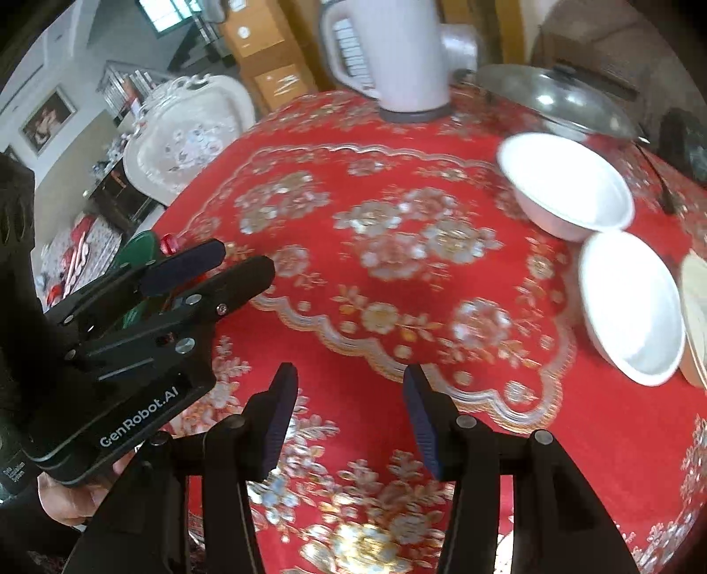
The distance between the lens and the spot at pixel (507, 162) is 204 millimetres.
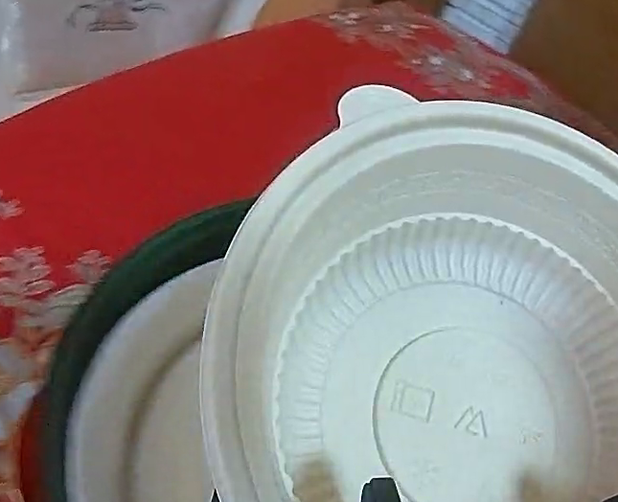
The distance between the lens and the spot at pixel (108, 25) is 707 millimetres.
